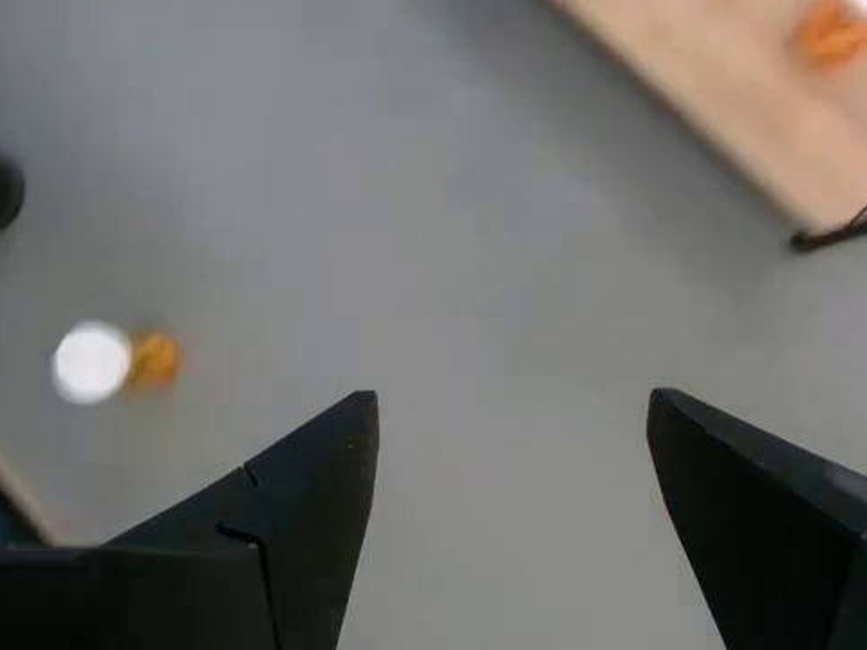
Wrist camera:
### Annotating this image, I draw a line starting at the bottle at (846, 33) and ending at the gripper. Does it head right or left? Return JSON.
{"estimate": "left"}

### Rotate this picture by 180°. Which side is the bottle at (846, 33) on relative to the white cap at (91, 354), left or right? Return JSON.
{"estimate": "left"}

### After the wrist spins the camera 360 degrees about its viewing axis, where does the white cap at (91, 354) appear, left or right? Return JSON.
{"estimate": "left"}

